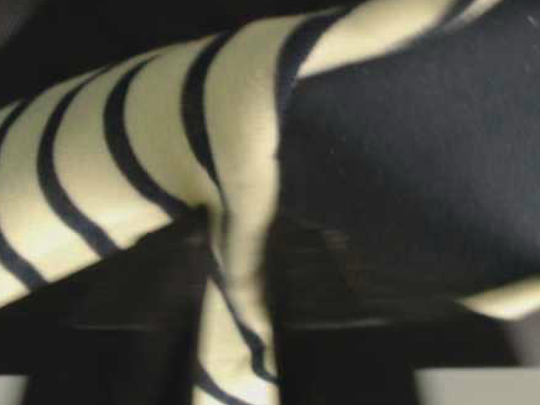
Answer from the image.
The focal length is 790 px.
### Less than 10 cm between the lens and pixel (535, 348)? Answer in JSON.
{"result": false}

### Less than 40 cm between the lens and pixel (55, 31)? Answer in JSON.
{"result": true}

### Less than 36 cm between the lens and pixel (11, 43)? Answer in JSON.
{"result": true}

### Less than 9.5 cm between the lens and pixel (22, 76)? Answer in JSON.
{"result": false}

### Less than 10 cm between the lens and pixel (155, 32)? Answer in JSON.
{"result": false}

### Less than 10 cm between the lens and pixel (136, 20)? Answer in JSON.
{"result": false}

